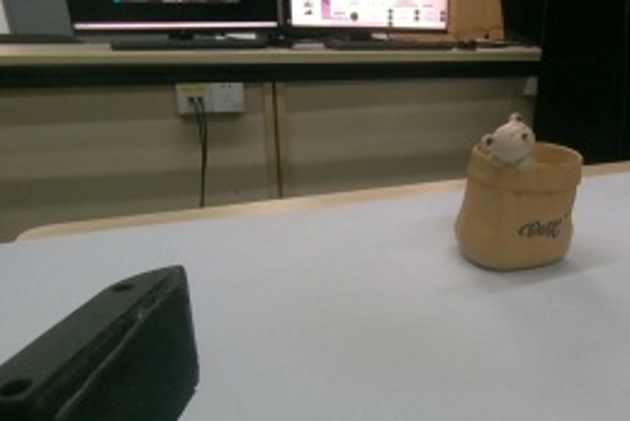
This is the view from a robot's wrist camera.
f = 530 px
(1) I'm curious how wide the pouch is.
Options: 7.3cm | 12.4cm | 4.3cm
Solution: 7.3cm
